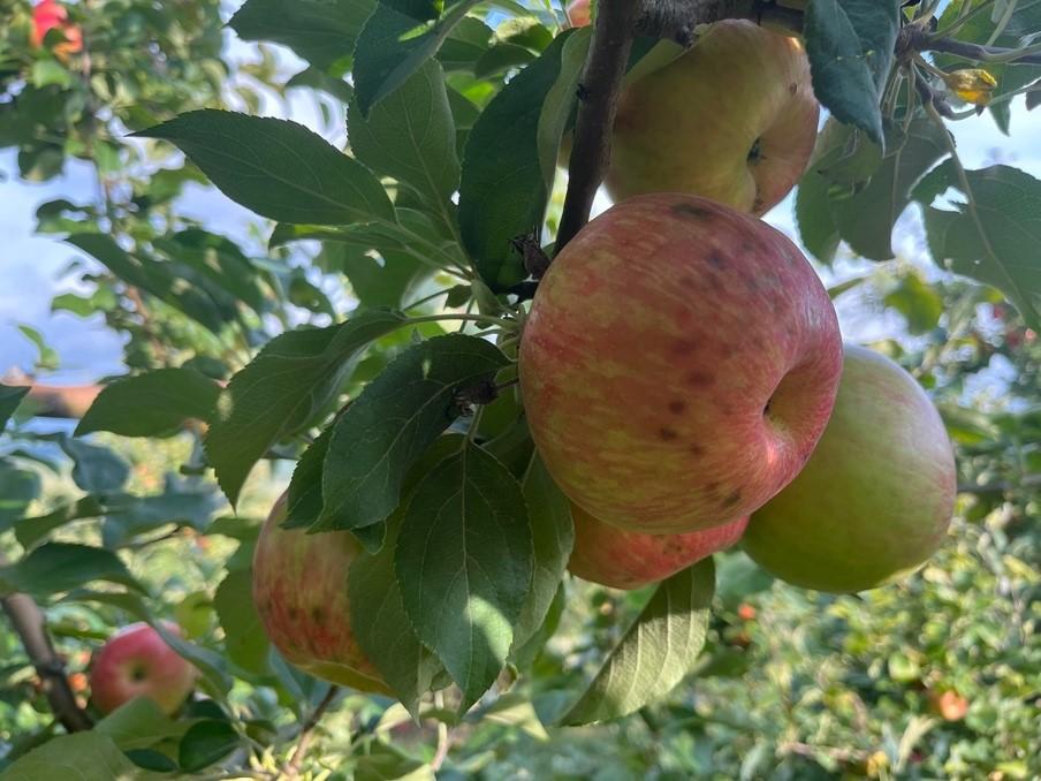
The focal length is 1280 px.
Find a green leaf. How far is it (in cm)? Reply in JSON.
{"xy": [466, 565], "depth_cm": 32.7}
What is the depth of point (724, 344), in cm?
29.3
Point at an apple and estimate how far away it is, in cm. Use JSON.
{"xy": [678, 363], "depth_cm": 29.1}
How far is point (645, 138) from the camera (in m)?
0.360
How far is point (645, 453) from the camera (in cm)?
29.7
